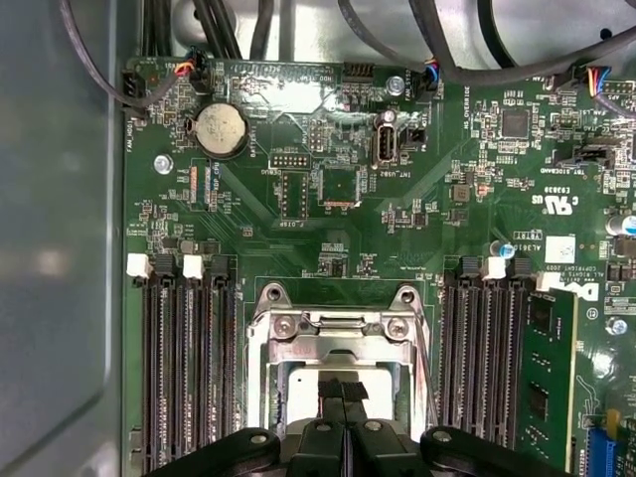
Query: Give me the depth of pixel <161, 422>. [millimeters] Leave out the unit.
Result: 162
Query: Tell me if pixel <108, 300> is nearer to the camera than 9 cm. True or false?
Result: False
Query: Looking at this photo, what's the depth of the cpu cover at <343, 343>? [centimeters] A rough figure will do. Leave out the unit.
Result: 16
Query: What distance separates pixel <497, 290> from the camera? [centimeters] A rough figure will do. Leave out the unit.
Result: 16
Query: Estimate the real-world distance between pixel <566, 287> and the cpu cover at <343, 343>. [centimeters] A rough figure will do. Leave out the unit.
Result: 10
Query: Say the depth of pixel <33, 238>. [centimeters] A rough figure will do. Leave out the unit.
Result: 11
